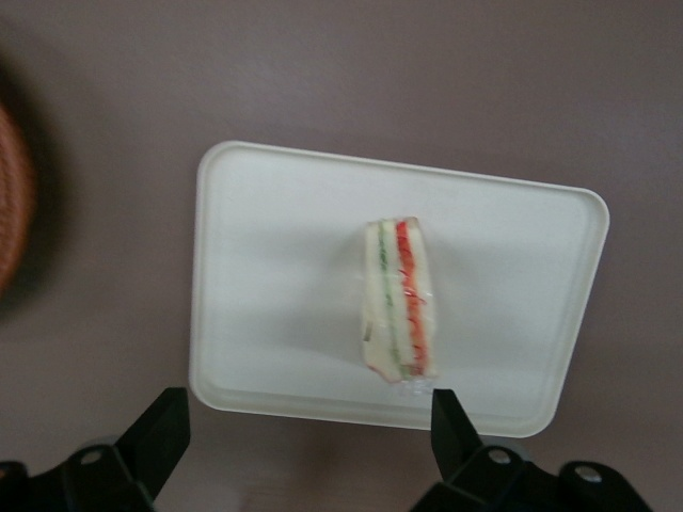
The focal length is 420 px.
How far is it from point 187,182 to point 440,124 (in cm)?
23.4

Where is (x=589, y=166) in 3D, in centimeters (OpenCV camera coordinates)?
(22.7, -8.8, 38.1)

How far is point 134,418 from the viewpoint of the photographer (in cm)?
43.4

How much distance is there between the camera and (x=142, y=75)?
0.352 meters

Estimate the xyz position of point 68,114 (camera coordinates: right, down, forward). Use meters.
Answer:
(-0.240, -0.128, 0.358)

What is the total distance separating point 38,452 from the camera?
441 millimetres

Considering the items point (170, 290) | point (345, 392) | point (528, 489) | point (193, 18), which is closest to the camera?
point (528, 489)

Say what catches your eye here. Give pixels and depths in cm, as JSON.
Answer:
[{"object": "tray", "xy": [278, 277], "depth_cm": 39.9}]

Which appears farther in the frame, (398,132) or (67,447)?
(67,447)

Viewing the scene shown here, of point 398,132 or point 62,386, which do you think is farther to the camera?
point 62,386

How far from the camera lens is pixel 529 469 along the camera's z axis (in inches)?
4.07

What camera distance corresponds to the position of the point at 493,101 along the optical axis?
36.5cm

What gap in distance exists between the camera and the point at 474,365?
427 millimetres

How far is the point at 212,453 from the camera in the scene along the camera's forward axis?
447mm

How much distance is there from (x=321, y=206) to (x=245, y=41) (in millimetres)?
154

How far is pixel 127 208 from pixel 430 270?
290 millimetres

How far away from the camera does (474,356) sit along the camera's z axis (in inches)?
16.73

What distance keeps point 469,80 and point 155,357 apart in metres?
0.399
